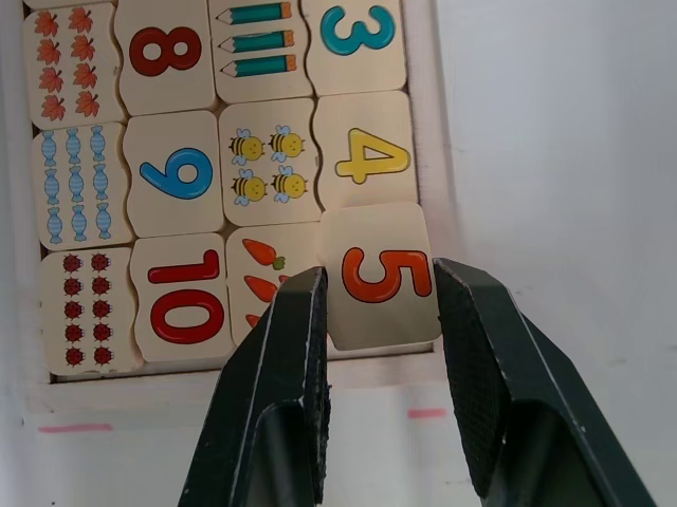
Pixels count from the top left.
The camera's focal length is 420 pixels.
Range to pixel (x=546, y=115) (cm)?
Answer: about 12cm
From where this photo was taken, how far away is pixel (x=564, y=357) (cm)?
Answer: about 7cm
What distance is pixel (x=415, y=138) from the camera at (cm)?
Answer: about 12cm
